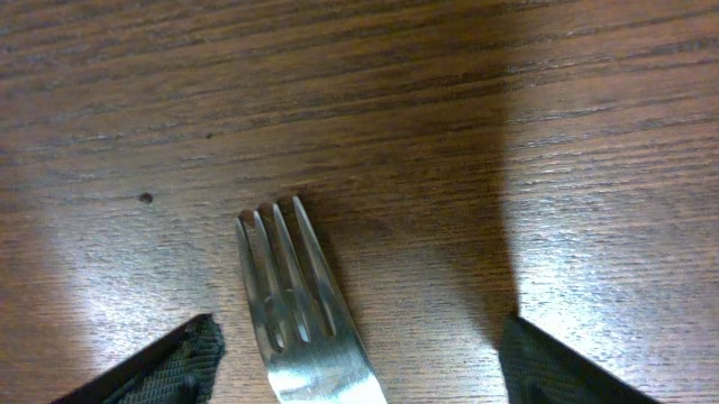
The metal utensil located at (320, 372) sits 1.3cm from the gripper's fingertips.
